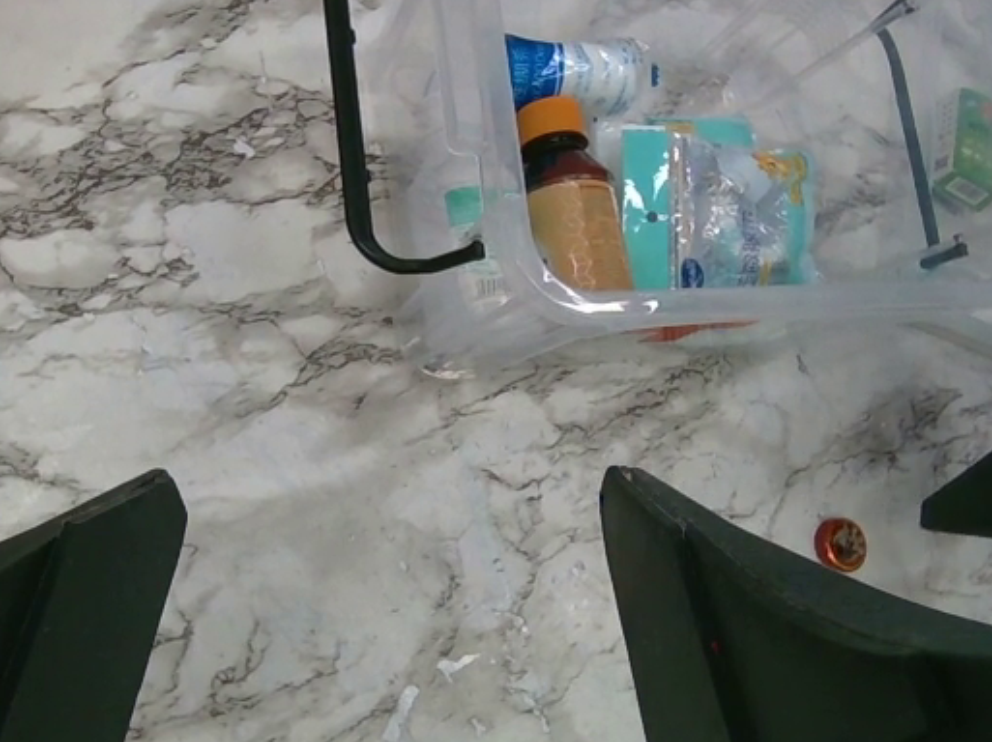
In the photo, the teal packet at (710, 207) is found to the right of the gripper.
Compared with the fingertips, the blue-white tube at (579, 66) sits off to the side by 7.4 cm to the right.
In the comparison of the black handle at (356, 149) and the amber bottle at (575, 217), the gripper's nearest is the black handle.
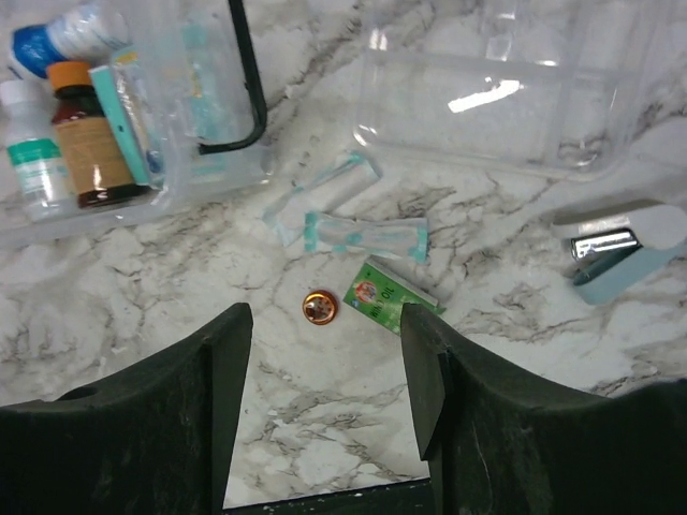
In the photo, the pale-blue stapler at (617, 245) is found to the right of the gripper.
